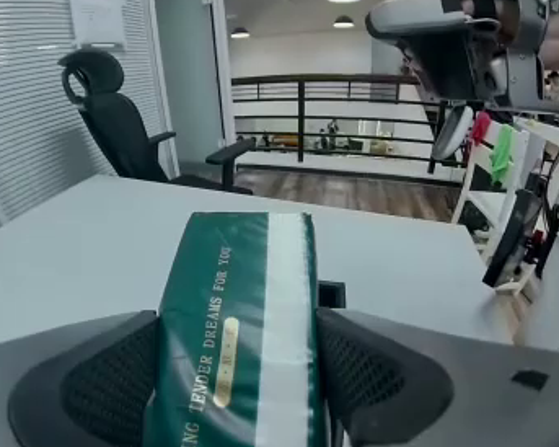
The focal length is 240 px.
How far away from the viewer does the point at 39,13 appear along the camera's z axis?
1.476 feet

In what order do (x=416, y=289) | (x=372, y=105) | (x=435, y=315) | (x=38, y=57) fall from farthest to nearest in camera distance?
(x=372, y=105) → (x=38, y=57) → (x=416, y=289) → (x=435, y=315)

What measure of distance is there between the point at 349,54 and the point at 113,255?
4.866 metres

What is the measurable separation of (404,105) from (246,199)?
2.574 metres

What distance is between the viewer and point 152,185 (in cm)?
59.1

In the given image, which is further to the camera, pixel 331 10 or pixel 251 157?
pixel 331 10

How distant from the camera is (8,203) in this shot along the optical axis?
55.8 cm

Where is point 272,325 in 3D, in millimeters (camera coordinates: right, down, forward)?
(-2, 38, 90)

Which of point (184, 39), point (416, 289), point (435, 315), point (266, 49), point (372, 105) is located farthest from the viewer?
point (266, 49)

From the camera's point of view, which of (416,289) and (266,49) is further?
(266,49)

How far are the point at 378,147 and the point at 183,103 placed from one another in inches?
81.30

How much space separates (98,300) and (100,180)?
515 millimetres

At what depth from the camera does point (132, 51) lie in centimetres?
97.4

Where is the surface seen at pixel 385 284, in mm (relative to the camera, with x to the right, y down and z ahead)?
(146, 85, 333)

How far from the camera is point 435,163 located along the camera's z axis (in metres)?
2.319

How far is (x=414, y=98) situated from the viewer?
2.352 metres

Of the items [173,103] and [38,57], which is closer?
[38,57]

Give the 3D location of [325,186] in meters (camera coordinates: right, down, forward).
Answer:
(0.426, -0.333, 2.269)

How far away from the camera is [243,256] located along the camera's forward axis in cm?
10.4

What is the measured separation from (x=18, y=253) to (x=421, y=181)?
8.957 feet

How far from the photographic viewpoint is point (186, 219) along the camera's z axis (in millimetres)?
455

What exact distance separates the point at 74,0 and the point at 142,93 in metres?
0.614

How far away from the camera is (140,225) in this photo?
43.1 cm
